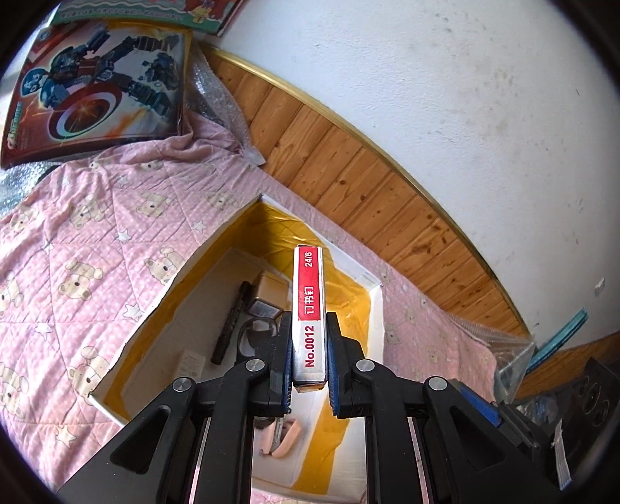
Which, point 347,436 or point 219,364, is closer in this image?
point 347,436

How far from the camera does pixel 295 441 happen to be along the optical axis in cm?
23.6

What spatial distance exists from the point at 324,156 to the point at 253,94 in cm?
25.2

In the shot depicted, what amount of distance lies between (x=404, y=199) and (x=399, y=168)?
8.3cm

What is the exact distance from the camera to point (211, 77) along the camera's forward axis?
430mm

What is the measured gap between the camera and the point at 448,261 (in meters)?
0.635

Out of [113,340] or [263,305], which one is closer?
[113,340]

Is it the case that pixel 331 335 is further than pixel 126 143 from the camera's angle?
No

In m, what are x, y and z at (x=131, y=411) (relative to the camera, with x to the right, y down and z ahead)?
(-0.172, 0.151, 0.149)

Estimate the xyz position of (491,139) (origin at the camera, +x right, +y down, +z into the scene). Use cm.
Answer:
(46.5, -29.7, 41.4)

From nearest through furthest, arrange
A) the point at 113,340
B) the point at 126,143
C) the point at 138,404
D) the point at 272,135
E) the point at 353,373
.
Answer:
the point at 353,373
the point at 138,404
the point at 113,340
the point at 126,143
the point at 272,135

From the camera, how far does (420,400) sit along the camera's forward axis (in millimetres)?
64

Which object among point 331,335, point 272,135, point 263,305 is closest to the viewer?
point 331,335

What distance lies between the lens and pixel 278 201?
0.542 meters

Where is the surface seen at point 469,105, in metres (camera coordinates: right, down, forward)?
(0.392, -0.364, 0.389)

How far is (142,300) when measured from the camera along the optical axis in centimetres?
24.1

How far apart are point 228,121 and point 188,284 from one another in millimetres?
467

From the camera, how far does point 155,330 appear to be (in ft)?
0.650

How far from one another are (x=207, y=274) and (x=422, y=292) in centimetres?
65.8

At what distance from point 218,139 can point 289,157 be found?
19.0cm

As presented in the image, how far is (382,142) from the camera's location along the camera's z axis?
1.674 ft

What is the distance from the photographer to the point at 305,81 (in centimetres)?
46.3

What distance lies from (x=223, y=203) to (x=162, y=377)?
0.327m
